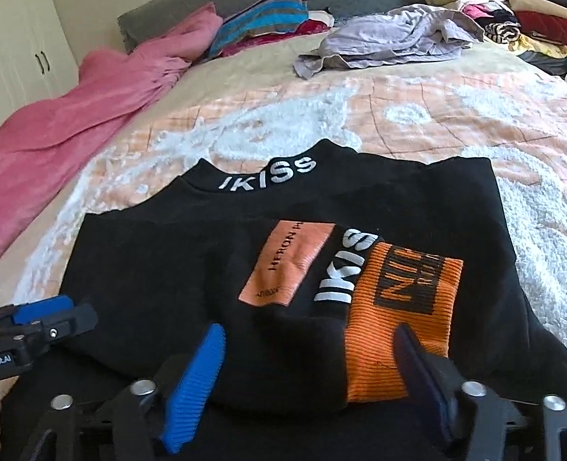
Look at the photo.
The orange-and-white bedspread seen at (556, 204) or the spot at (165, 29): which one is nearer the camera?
The orange-and-white bedspread seen at (556, 204)
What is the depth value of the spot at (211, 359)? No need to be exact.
10 centimeters
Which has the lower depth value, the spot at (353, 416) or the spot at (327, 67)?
The spot at (353, 416)
